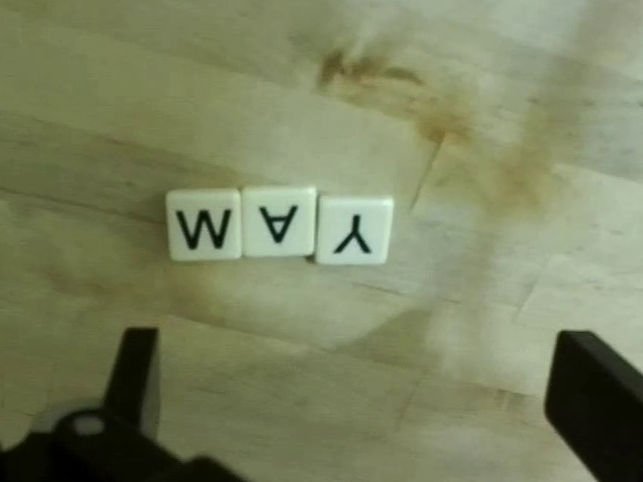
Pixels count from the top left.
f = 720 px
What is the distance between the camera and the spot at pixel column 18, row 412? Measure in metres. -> About 0.208 m
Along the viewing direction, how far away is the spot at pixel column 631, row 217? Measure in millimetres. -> About 202 mm
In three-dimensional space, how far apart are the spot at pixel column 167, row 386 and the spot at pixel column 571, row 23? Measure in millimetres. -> About 140 mm
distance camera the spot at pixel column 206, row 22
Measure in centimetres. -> About 16.3 cm
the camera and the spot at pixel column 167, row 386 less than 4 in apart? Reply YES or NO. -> NO
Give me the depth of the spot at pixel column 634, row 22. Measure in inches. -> About 7.0 in
